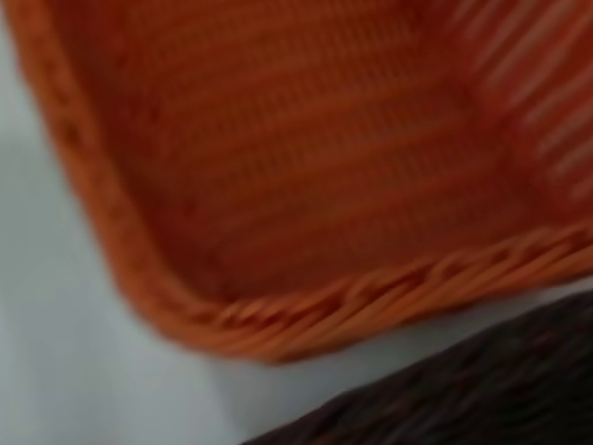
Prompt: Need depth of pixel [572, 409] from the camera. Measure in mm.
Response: Its depth is about 284 millimeters.

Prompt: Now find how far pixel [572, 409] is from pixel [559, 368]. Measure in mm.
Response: roughly 21 millimeters

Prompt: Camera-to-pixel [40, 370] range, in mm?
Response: Maybe 337 millimeters.

